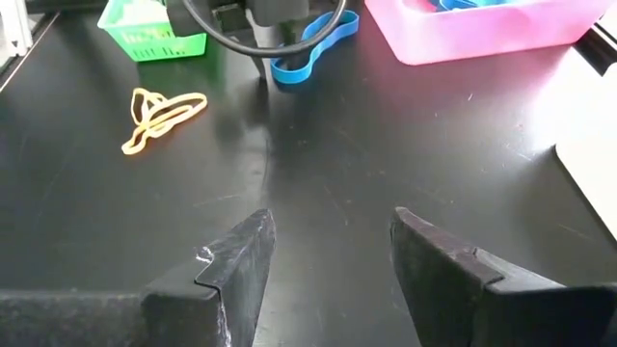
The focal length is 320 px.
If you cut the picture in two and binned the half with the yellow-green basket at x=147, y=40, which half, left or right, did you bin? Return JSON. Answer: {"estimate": "left"}
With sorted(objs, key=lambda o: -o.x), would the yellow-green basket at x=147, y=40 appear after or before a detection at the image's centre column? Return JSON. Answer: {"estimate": "after"}
